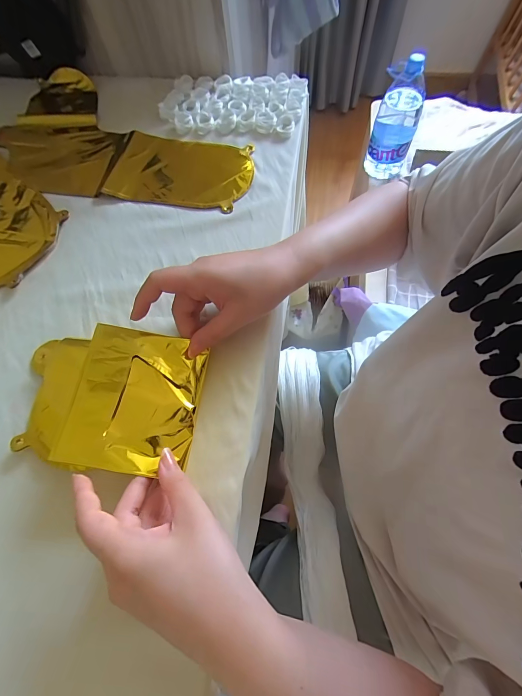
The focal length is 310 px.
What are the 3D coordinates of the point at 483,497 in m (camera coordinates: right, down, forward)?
(0.177, 0.119, 0.246)

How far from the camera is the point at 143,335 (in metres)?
0.287

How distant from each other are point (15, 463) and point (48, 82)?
594 mm

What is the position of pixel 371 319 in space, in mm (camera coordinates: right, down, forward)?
(225, -59, 628)

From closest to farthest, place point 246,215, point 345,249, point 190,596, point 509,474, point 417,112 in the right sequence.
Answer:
1. point 190,596
2. point 509,474
3. point 345,249
4. point 246,215
5. point 417,112

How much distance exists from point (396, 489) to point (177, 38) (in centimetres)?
69.8

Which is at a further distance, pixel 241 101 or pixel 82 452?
pixel 241 101

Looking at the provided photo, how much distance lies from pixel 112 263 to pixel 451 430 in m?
0.402

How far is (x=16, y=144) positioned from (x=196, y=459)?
1.729ft

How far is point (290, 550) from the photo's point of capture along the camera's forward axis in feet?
1.640

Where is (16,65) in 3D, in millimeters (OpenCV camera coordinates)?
(-390, -450, 492)

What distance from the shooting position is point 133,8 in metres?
0.436

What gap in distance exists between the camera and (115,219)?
1.297ft

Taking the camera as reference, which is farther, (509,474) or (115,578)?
(509,474)

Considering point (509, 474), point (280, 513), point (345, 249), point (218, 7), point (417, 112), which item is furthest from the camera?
point (280, 513)

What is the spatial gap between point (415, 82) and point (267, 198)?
0.560 m

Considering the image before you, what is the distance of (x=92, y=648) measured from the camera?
231 millimetres

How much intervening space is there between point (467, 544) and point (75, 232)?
52.5cm

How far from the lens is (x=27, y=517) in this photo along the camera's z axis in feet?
0.899

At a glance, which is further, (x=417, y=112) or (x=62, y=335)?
(x=417, y=112)

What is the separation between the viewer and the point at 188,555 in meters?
0.198

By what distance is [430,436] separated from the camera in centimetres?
30.6

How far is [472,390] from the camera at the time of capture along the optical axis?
259 mm
